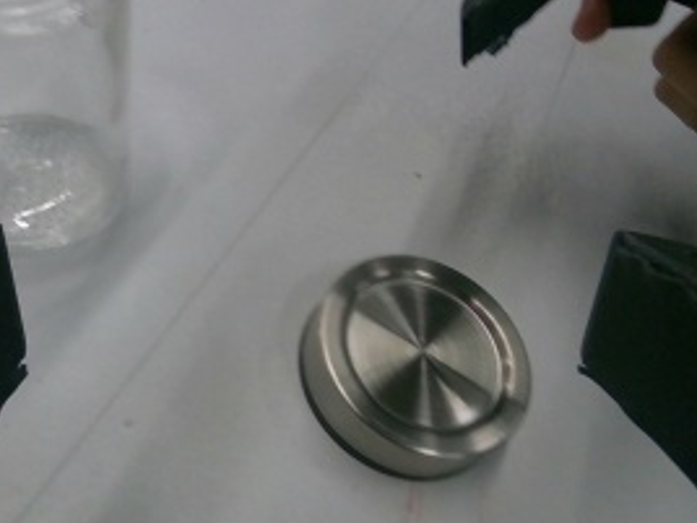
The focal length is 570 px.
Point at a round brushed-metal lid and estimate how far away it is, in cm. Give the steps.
Pixel: (414, 357)
Endpoints: (333, 288), (493, 448)
Apparent size = sqrt((493 - 333)^2 + (448 - 288)^2) = 226 px
Real size: about 6.8 cm
Depth = focal length * real size / apparent size = 570 * 6.8 / 226 = 17.2 cm
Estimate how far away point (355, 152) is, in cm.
24.9
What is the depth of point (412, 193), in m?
0.243
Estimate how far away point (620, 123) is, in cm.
31.0
